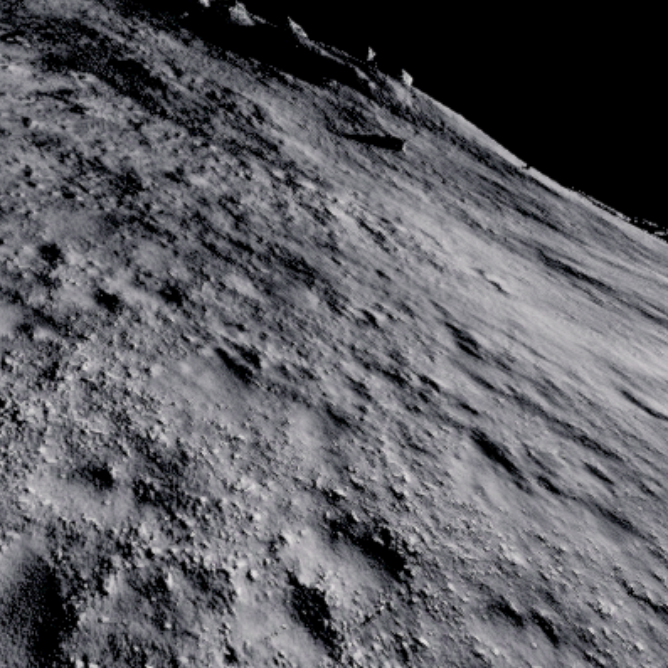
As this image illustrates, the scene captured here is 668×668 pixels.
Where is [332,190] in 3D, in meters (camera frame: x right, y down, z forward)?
(-0.01, -6.52, 23.89)

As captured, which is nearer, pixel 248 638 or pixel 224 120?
pixel 248 638

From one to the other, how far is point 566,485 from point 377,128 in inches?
1763

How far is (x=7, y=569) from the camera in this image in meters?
4.57

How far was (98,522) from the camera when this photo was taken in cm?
514

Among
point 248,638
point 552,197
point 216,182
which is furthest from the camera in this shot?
point 552,197

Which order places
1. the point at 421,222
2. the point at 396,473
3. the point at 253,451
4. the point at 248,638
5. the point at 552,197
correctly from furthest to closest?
the point at 552,197
the point at 421,222
the point at 396,473
the point at 253,451
the point at 248,638

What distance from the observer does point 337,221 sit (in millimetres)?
19302

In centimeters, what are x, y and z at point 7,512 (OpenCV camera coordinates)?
(-256, 137, 499)

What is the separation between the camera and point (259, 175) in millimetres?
21315

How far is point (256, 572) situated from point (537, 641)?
2732 mm

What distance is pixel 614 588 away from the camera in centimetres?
630

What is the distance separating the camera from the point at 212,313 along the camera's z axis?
9.55m

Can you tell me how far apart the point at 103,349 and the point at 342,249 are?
959 cm

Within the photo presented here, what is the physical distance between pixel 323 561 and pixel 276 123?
32958 mm

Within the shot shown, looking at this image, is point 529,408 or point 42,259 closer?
point 42,259

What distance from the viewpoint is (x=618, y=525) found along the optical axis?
7.49 metres

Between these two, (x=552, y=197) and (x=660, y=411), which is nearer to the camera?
(x=660, y=411)

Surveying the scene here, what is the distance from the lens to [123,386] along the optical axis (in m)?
6.95

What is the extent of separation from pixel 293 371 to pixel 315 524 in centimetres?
311

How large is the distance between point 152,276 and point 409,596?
7.10 meters

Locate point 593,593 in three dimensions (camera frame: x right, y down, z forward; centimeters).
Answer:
(292, 286, 612)

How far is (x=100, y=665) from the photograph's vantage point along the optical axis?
4.16 meters
